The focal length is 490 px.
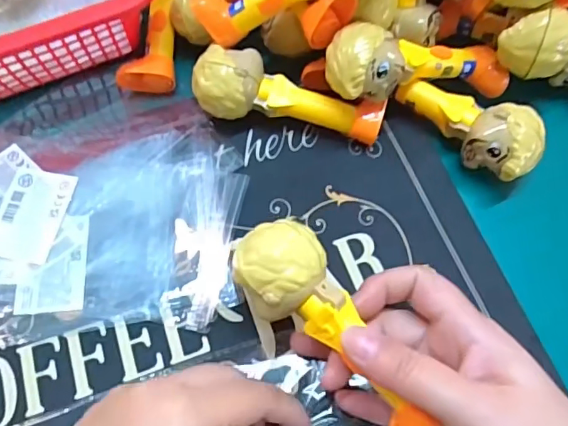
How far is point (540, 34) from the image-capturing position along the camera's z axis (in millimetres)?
289

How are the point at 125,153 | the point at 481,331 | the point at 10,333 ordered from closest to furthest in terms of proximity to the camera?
the point at 481,331
the point at 10,333
the point at 125,153

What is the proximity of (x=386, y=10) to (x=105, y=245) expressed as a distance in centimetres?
22.5

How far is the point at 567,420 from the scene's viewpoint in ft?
0.66

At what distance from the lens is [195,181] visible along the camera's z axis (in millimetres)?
314

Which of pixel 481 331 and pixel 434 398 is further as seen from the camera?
pixel 481 331

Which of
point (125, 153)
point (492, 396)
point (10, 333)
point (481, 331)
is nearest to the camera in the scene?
point (492, 396)

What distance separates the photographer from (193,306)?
0.28m

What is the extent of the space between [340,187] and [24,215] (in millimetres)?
199

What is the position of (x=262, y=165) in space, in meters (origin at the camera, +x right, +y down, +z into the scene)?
(-0.014, -0.031, 0.324)

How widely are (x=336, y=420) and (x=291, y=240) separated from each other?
0.343 feet

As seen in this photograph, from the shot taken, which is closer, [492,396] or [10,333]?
[492,396]

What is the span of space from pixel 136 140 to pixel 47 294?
113 mm

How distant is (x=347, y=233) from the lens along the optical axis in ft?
1.00

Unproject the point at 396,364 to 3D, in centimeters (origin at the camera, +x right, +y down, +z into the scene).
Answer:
(4.7, 6.3, 20.6)

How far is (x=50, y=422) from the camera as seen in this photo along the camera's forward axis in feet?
0.84

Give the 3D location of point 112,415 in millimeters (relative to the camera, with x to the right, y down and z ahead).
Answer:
(-72, 86, 209)

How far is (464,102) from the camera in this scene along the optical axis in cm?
31.2

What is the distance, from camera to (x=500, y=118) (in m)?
0.29

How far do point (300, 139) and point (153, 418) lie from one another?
0.650ft

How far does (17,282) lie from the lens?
0.953 ft

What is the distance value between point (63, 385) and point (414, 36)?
0.978 ft
